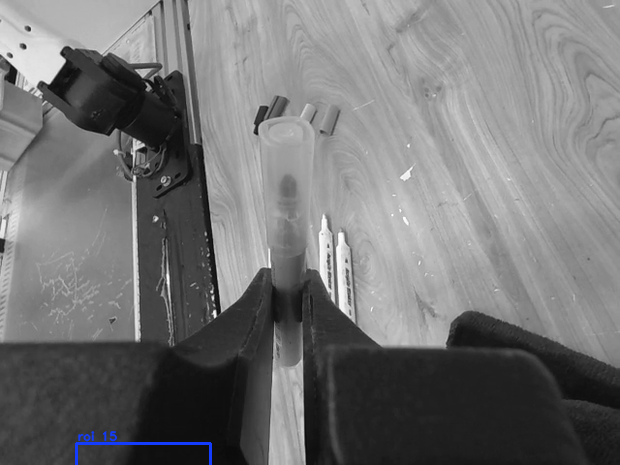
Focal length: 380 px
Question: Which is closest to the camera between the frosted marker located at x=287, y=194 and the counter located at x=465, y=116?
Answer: The frosted marker.

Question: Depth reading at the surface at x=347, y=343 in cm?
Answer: About 7.9 cm.

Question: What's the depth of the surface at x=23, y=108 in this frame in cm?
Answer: About 76.4 cm.

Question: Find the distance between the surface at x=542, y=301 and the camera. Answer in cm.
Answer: About 25.2 cm.

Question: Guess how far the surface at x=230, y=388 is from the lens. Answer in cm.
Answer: About 5.2 cm.

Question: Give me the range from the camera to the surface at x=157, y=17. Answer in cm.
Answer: About 66.1 cm.

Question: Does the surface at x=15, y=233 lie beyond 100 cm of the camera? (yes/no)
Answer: No.

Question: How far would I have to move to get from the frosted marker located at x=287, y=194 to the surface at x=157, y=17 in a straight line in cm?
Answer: About 72.5 cm.

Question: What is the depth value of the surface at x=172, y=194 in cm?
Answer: About 49.0 cm.

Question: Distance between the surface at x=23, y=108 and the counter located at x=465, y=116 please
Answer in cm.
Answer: About 85.7 cm.

